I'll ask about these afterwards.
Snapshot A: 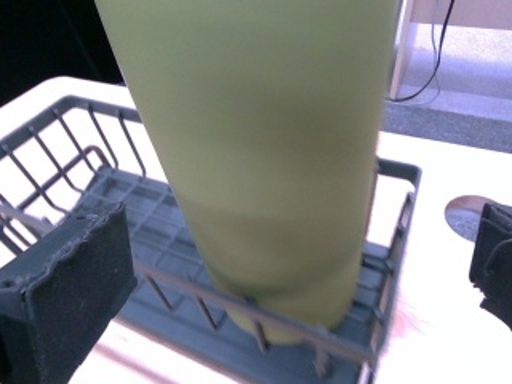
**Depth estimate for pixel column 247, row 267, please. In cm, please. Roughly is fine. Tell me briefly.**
Pixel column 247, row 267 sits about 12 centimetres away.

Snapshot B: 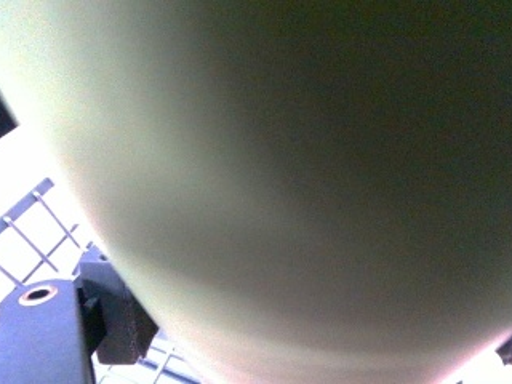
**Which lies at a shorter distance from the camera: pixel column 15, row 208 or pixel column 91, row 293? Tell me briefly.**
That's pixel column 91, row 293.

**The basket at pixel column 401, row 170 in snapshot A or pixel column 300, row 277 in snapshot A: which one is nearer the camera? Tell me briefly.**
Pixel column 300, row 277 in snapshot A is closest.

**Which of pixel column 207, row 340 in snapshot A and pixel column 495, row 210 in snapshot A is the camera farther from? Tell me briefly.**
That would be pixel column 207, row 340 in snapshot A.

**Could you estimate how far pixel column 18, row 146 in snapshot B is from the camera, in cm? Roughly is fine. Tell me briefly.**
Approximately 45 centimetres.

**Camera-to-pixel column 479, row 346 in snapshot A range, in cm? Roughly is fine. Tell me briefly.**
Its depth is about 19 centimetres.

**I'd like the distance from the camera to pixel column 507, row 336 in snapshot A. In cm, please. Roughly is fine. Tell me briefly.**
It's 19 centimetres away.

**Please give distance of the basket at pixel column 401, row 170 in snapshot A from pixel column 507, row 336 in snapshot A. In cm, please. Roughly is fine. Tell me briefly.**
13 centimetres or so.

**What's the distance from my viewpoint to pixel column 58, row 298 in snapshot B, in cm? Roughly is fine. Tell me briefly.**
Approximately 7 centimetres.

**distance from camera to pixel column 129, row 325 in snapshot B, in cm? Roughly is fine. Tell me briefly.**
8 centimetres, roughly.

